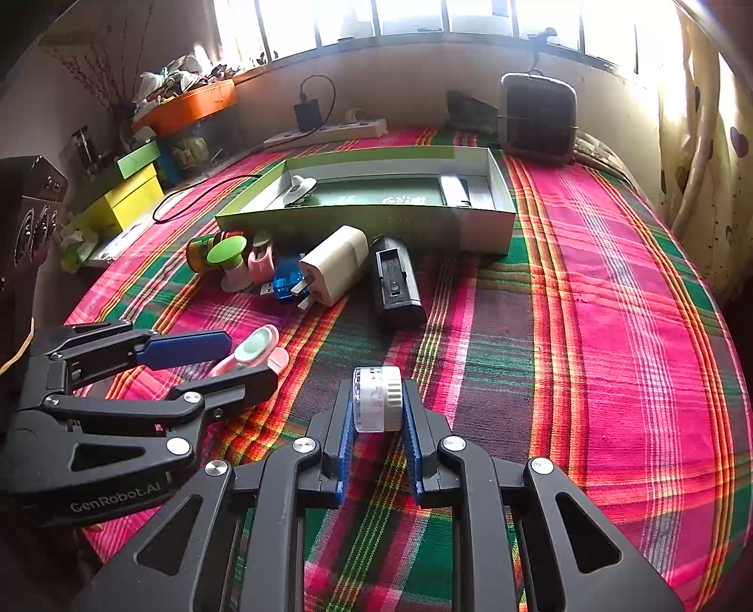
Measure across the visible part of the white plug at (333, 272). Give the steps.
Physical span ≈ 3.2 cm
Opposite edges: (313, 249), (348, 289)
Span in the image = √((348 − 313)² + (289 − 249)²) = 53 px
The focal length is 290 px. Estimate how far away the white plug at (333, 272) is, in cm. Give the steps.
Distance from the camera = focal length × physical span / span in the image = 290 × 3.2 / 53 = 17.5 cm
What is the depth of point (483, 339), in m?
0.144
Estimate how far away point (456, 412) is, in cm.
12.0
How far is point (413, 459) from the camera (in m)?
0.076
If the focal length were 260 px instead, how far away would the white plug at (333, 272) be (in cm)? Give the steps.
Distance from the camera = focal length × physical span / span in the image = 260 × 3.2 / 53 = 15.7 cm
